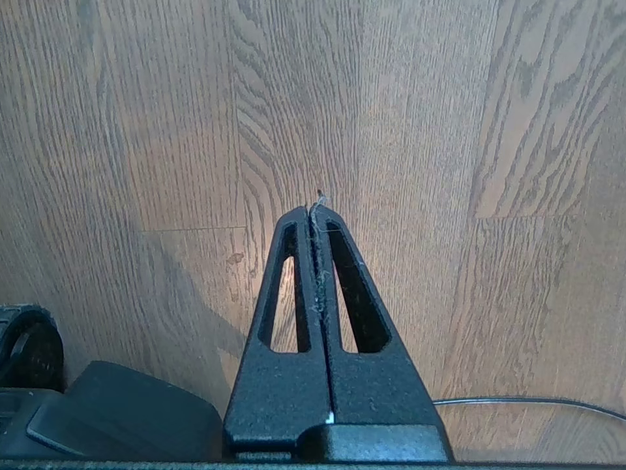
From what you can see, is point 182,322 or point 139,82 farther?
point 182,322

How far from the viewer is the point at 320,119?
435 mm

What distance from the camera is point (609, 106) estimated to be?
0.453 meters

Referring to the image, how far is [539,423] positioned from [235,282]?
48.1 cm

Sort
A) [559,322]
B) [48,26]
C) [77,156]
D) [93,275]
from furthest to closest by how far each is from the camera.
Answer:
[559,322] → [93,275] → [77,156] → [48,26]

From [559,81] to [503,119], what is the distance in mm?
61

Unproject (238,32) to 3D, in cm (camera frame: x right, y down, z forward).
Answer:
(-7.2, -19.5, 39.8)

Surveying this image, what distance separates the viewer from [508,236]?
0.499 m

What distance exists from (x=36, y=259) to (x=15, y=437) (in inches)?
9.19

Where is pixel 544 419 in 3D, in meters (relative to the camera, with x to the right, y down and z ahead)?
(0.325, 0.261, 0.620)

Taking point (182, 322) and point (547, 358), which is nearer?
point (182, 322)

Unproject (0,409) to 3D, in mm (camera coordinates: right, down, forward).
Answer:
(-270, 151, 336)

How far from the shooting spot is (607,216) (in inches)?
19.78

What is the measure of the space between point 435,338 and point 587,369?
0.720 ft

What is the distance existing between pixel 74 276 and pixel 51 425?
0.688 ft

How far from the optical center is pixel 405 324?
539 millimetres

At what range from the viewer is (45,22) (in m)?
0.380

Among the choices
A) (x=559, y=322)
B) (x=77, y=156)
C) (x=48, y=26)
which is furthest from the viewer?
(x=559, y=322)

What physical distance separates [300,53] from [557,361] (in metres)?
0.508

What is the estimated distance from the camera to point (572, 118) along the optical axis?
1.488 ft

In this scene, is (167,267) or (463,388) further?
(463,388)

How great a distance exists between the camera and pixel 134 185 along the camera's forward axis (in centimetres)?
45.1

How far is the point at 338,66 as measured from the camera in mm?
416
